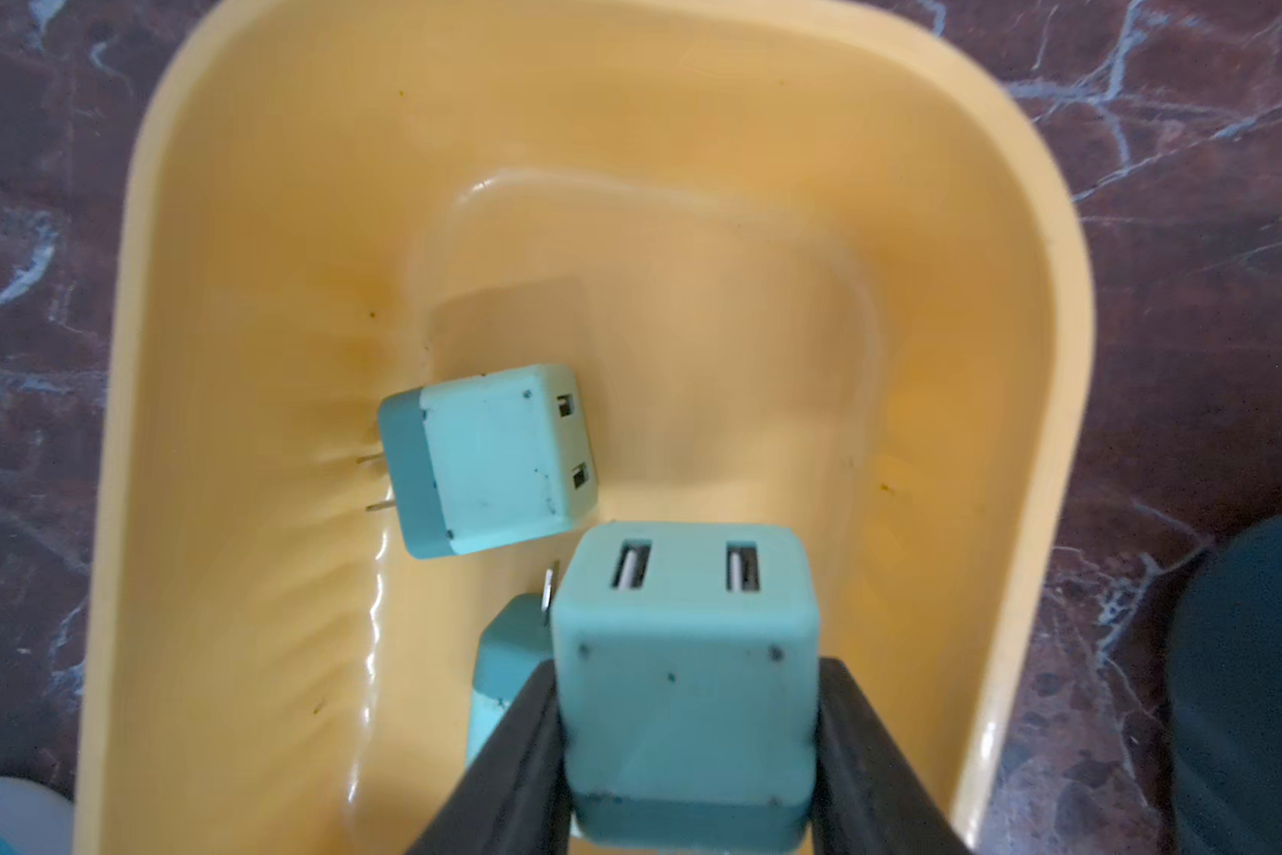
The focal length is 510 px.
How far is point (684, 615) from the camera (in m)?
0.073
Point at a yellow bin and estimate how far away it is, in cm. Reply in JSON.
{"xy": [474, 158], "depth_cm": 13.5}
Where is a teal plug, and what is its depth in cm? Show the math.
Pixel: (686, 616)
Edges: (557, 683), (817, 689)
Size in pixels = sqrt((817 - 557)**2 + (689 - 683)**2) = 260 px
True size ~ 3.8 cm
Depth = focal length * true size / size in pixels = 510 * 3.8 / 260 = 7.5 cm
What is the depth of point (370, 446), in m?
0.148
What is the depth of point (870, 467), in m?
0.138
